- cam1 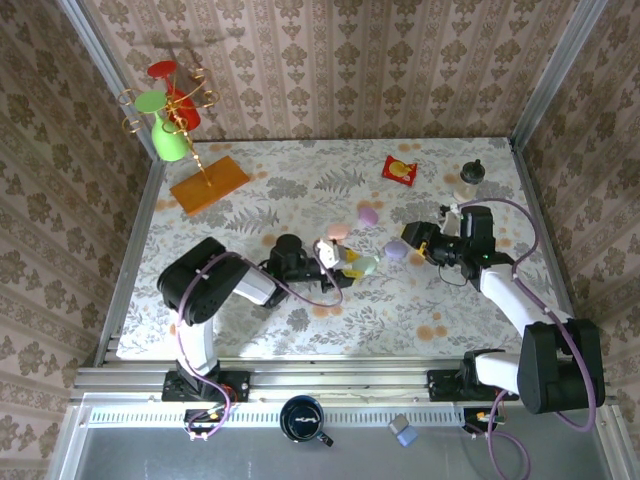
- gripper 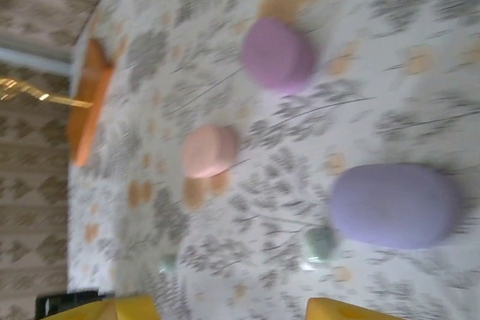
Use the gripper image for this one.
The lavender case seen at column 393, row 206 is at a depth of 0.153 m.
